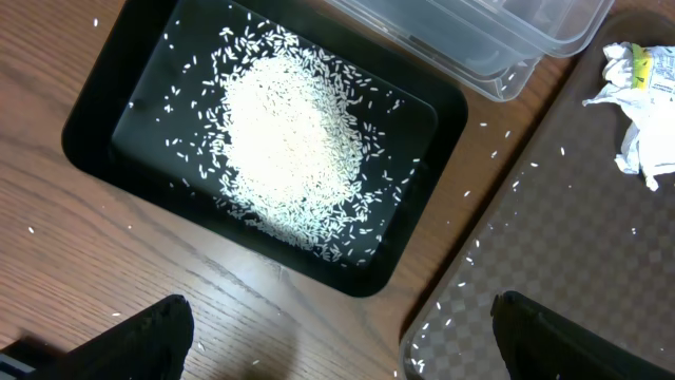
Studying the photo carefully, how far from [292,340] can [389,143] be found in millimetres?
198

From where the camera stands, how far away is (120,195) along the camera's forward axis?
0.960ft

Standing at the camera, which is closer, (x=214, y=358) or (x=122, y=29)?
(x=122, y=29)

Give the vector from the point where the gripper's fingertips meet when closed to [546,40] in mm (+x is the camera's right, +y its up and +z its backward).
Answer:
(128, 126, -114)

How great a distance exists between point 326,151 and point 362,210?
0.061 metres

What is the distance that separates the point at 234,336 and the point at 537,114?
1.124ft

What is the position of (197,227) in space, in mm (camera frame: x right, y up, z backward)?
(-125, -32, -298)

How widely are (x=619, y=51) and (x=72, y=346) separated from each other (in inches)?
21.66

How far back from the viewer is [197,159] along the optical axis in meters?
0.293

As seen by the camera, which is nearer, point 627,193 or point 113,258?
point 113,258

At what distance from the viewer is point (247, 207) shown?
11.71 inches

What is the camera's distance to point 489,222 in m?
0.315

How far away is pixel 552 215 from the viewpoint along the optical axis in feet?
1.048

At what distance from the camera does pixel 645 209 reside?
326 millimetres

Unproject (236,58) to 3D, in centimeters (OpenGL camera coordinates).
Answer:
(-8.9, 11.3, -29.3)

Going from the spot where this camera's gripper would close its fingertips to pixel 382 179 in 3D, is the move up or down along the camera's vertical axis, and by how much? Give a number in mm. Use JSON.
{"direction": "up", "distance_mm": 43}

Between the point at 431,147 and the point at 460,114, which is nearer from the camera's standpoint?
the point at 460,114

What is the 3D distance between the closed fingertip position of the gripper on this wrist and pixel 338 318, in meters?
0.230

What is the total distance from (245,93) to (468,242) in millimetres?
239

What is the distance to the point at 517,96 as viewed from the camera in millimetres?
314

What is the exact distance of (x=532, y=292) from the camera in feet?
1.052

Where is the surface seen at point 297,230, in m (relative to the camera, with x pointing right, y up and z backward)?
(-0.037, -0.035, -0.301)

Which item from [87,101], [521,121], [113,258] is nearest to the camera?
[87,101]

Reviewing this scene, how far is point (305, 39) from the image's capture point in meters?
0.297

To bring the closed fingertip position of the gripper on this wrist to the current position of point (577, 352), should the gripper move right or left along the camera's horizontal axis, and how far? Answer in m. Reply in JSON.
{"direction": "right", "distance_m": 0.044}

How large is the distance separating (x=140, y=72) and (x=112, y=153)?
0.073 meters

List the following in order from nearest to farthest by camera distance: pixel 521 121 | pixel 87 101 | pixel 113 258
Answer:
pixel 87 101 → pixel 113 258 → pixel 521 121
